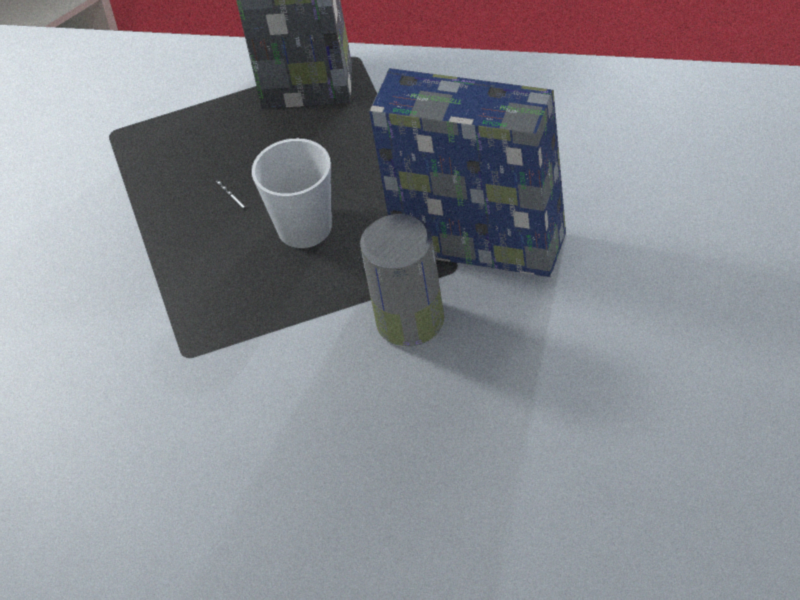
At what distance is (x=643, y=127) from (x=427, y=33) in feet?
4.820

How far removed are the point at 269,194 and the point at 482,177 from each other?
0.715 feet

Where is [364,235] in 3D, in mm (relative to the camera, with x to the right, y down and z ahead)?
(-33, -59, 1945)

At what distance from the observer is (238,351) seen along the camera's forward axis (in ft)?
6.666

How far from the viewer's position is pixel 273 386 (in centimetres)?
199.8

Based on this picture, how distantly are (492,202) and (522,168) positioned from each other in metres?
0.062

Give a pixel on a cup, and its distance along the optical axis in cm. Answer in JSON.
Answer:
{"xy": [296, 190], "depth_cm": 212.4}

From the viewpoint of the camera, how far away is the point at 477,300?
2.038 meters

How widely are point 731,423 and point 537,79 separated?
49.4cm

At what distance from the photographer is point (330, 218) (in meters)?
2.108

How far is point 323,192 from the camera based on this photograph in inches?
81.02

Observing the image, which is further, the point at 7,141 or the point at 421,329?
the point at 7,141

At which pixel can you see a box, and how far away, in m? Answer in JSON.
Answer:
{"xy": [473, 167], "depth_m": 1.957}

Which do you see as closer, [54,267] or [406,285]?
[406,285]

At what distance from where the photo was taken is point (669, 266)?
6.683ft

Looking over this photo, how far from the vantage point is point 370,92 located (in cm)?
224.4

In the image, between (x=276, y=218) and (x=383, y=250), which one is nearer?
(x=383, y=250)

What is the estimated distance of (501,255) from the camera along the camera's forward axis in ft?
6.698

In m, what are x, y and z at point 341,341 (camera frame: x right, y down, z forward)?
(-0.056, 0.040, 2.025)
